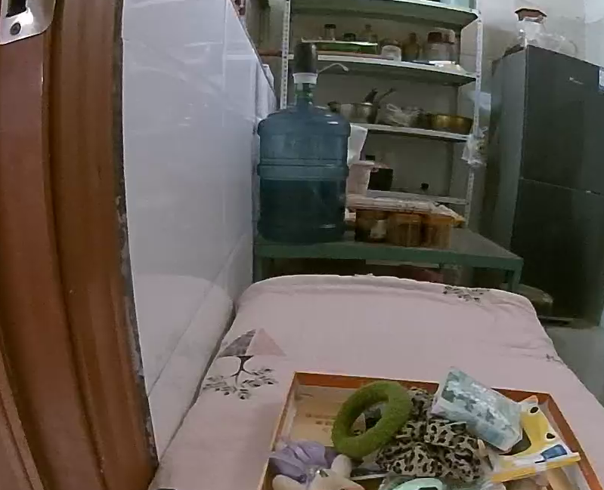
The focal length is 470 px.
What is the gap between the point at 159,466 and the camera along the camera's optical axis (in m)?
0.37

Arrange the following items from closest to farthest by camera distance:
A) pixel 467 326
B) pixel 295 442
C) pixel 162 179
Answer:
pixel 295 442 → pixel 162 179 → pixel 467 326

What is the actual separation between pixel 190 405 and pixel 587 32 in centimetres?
315.1

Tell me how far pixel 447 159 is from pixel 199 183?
221.1 centimetres

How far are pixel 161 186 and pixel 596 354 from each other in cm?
225.2

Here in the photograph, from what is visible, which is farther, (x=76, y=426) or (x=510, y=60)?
(x=510, y=60)

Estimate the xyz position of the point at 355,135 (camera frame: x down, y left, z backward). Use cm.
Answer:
(-41.4, -19.4, -169.1)

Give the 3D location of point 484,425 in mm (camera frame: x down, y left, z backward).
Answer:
(136, -147, -327)

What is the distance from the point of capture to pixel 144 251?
0.38 m

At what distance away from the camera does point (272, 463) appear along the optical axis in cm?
33.8

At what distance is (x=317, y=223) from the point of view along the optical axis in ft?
4.51

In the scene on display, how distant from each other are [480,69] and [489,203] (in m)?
0.75

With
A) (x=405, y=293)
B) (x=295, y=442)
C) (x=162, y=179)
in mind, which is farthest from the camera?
(x=405, y=293)

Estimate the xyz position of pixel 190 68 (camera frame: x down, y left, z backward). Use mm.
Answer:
(-221, 129, -525)

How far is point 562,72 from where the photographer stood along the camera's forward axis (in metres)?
1.99

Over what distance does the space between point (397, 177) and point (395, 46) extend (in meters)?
0.76

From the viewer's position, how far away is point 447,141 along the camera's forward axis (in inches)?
99.57

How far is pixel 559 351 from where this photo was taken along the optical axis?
76.51 inches

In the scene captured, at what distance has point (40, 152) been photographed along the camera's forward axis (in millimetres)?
237

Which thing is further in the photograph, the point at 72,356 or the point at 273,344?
the point at 273,344

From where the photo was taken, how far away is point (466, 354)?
0.63 meters

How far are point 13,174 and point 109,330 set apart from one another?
0.13 meters

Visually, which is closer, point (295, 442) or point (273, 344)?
point (295, 442)
